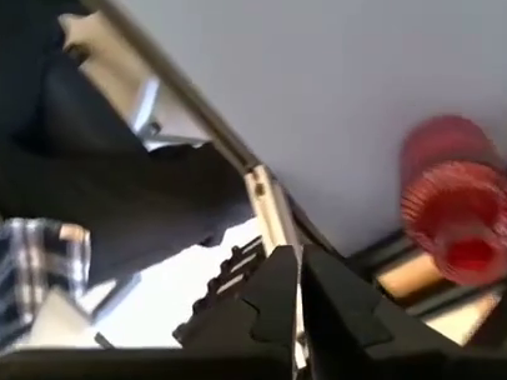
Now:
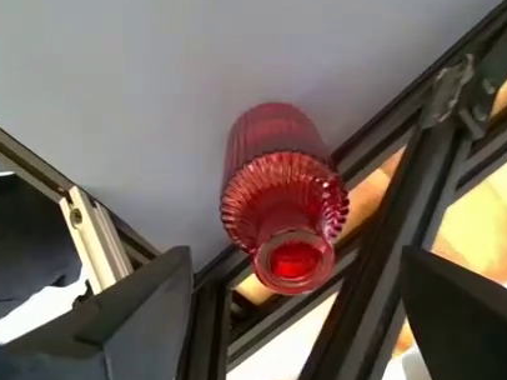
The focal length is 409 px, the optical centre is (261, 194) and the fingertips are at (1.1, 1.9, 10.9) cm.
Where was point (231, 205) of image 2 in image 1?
[412, 201]
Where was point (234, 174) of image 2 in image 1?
[416, 175]
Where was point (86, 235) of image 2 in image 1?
[267, 206]
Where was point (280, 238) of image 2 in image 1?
[460, 234]
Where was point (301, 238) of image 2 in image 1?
[482, 237]
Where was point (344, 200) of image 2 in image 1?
out of view
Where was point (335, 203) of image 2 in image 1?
out of view
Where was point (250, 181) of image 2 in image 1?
[433, 183]
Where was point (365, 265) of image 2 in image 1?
out of view
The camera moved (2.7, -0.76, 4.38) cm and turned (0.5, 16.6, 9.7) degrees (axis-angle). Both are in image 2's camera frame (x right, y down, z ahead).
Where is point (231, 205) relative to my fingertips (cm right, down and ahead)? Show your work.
Match in image 1: (412, 201)
Lens distortion: small
With the camera's turn undone = (412, 201) rotated by (-0.5, -16.6, -9.7) degrees = (287, 190)
Shift in x = 287 - 231 = 56 px
Pixels from centre = 287 - 261 = 26 px
Depth = (focal length * move right - pixels from centre * move ahead) / shift = (409 * 2.7 - 26 * 4.38) / 56 = (1104.3 - 113.88) / 56 = 990.42 / 56 = 17.7 cm
Right of the camera = (x - centre x) * depth / focal length = (231 - 261) * 17.7 / 409 = -1.3 cm
Down from the camera = (y - centre y) * depth / focal length = (205 - 194) * 17.7 / 409 = 0.5 cm
From the fingertips = (right, down, depth) - fingertips = (-1.3, 0.5, 17.7) - (1.1, 1.9, 10.9) = (-2.4, -1.4, 6.8) cm
Between the fingers? no
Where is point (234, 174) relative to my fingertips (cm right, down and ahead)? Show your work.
Match in image 1: (416, 175)
Lens distortion: small
With the camera's turn undone = (416, 175) rotated by (-0.5, -16.6, -9.7) degrees = (287, 165)
Shift in x = 287 - 234 = 53 px
Pixels from centre = 287 - 261 = 26 px
Depth = (focal length * move right - pixels from centre * move ahead) / shift = (409 * 2.7 - 26 * 4.38) / 53 = (1104.3 - 113.88) / 53 = 990.42 / 53 = 18.7 cm
Right of the camera = (x - centre x) * depth / focal length = (234 - 261) * 18.7 / 409 = -1.2 cm
Down from the camera = (y - centre y) * depth / focal length = (174 - 194) * 18.7 / 409 = -0.9 cm
From the fingertips = (right, down, depth) - fingertips = (-1.2, -0.9, 18.7) - (1.1, 1.9, 10.9) = (-2.3, -2.8, 7.8) cm
Between the fingers? no
